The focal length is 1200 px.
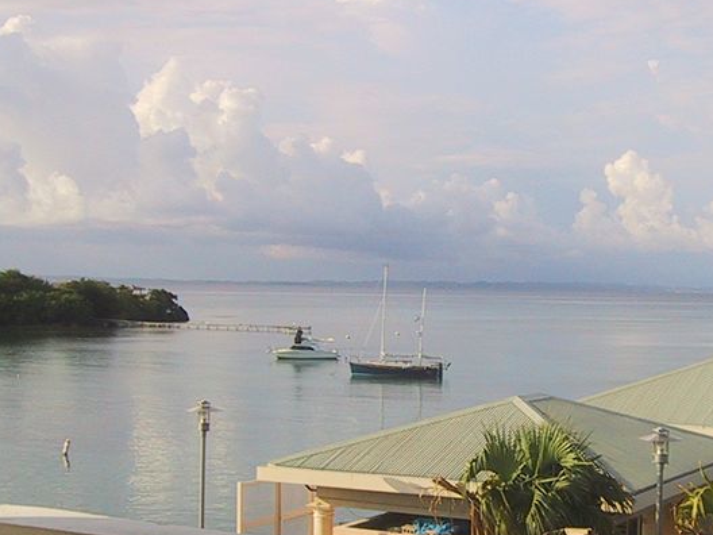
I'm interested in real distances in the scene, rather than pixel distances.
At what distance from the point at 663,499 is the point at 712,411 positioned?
8.36 meters

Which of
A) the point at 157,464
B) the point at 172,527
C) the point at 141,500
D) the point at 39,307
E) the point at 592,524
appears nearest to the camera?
the point at 172,527

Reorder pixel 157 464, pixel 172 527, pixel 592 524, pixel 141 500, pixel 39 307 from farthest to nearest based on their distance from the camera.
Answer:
pixel 157 464 > pixel 141 500 > pixel 39 307 > pixel 592 524 > pixel 172 527

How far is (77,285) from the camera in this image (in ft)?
155

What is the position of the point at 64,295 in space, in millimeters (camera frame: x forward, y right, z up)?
(43690, -10342, -1028)

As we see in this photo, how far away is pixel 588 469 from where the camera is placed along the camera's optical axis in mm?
15726

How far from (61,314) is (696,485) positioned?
94.0ft

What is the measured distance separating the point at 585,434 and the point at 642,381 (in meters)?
8.68

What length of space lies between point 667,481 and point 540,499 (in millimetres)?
4285

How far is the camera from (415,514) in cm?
2031

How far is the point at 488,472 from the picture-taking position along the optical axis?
1566cm

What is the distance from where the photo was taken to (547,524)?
15167 millimetres

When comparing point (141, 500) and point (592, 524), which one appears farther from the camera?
point (141, 500)

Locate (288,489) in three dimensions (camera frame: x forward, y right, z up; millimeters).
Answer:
(52560, -2992, -9751)

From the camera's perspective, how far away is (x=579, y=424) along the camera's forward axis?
71.3 ft

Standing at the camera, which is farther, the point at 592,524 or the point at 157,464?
the point at 157,464

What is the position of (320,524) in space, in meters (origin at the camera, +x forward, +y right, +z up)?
(20.65, -0.62, -4.45)

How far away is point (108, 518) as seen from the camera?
284 cm

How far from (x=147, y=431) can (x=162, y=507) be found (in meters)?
22.2

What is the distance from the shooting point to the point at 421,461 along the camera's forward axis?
1989 centimetres

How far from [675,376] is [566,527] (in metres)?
13.8

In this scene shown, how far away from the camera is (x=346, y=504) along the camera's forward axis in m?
20.4
